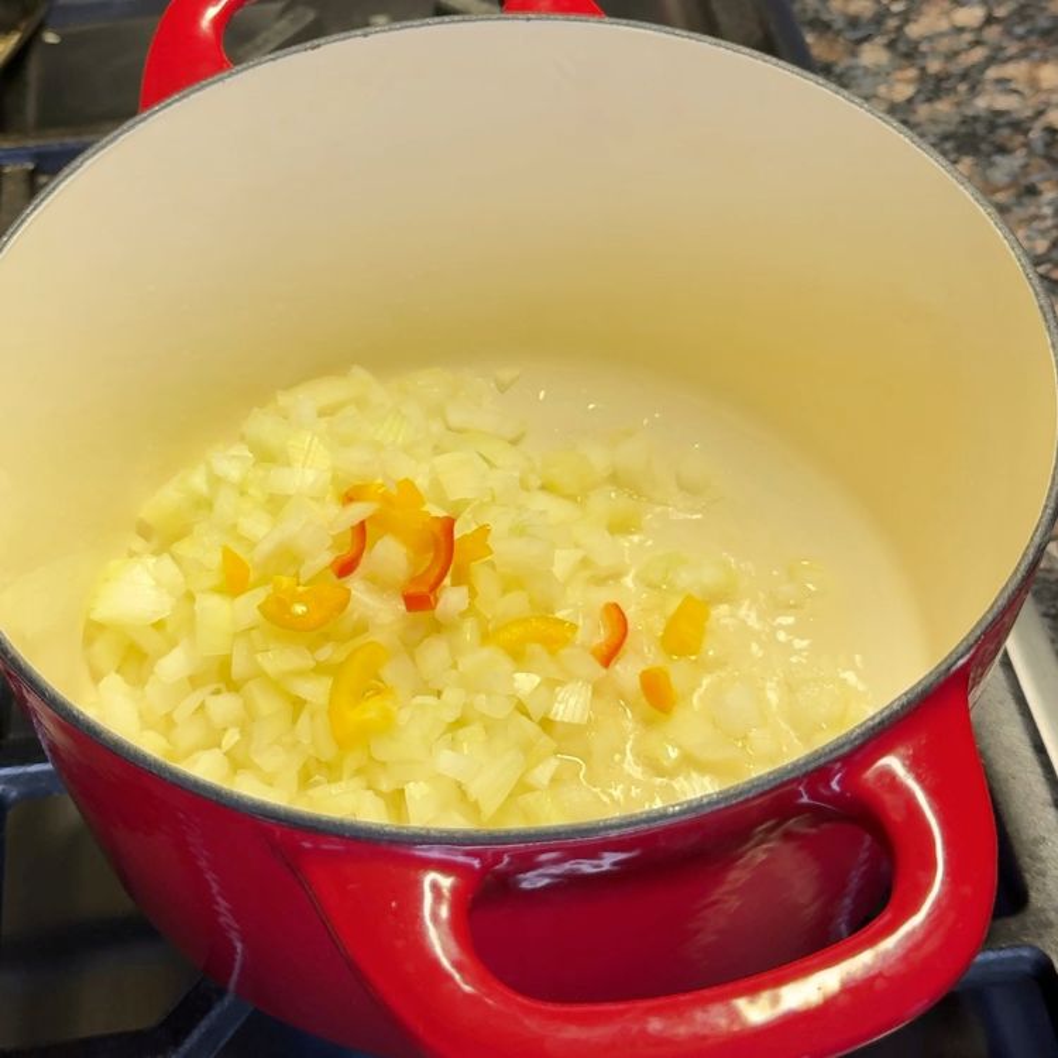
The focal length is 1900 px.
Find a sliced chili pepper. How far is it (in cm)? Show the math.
Location: (360, 697)
Edge pixels: (351, 748), (370, 641)
Size in the image = √((370 - 351)² + (748 - 641)²) = 109 px
Actual size ≈ 2.4 cm
Distance = focal length × actual size / size in the image = 1900 × 2.4 / 109 = 41.8 cm
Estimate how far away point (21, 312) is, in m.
0.439
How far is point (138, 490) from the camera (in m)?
0.505
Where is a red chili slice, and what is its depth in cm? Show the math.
Location: (433, 567)
Edge pixels: (415, 612), (450, 518)
Size in the image = √((450 - 415)² + (612 - 518)²) = 100 px
Actual size ≈ 2.4 cm
Distance = focal length × actual size / size in the image = 1900 × 2.4 / 100 = 45.6 cm
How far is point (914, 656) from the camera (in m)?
0.469
